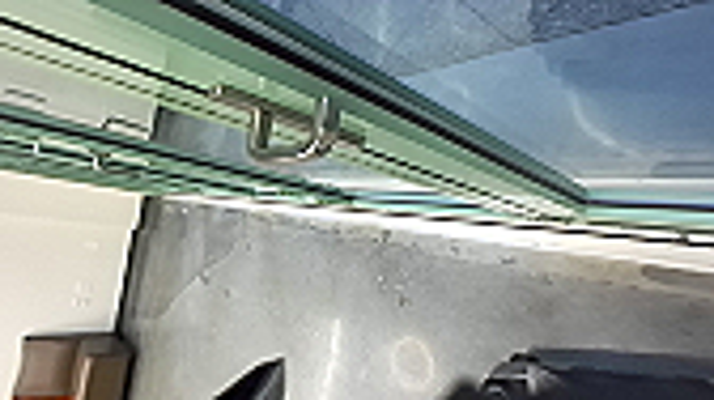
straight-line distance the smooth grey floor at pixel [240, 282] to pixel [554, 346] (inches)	76.2
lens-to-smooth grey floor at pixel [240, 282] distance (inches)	98.9
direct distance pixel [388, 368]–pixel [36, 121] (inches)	55.4
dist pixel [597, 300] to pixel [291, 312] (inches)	57.7
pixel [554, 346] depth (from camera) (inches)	44.0
